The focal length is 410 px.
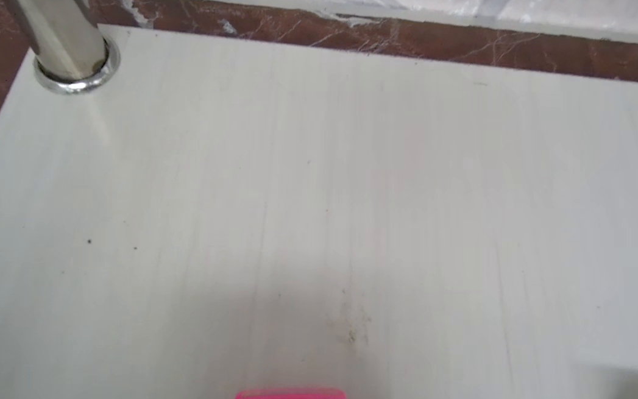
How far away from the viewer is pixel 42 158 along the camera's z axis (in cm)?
14.1

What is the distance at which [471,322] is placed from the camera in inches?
5.01

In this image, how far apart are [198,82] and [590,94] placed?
0.523 ft

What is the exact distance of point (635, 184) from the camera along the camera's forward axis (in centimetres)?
15.9

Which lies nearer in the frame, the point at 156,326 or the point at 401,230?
the point at 156,326

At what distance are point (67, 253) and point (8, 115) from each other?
2.37 inches

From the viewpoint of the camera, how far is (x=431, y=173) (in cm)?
15.2

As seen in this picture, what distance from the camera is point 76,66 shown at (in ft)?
0.499

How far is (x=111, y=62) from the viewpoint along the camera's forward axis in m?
0.162

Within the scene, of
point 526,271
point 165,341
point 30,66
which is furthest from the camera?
point 30,66

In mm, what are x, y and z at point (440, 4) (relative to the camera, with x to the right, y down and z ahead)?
(89, -133, 322)

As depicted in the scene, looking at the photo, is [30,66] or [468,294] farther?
[30,66]

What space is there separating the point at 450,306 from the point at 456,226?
27 millimetres

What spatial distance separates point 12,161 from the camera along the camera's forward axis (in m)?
0.140

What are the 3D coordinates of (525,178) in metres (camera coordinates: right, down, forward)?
(0.076, -0.006, 0.155)

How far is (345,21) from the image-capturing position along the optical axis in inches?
11.30

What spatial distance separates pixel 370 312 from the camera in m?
0.126

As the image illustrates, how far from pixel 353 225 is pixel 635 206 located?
105 mm

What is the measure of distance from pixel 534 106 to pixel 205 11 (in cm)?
20.8

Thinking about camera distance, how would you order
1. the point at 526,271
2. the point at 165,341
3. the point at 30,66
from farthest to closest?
the point at 30,66 → the point at 526,271 → the point at 165,341

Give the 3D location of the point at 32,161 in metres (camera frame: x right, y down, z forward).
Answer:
(-0.099, -0.012, 0.141)

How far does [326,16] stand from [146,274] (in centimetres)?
21.9
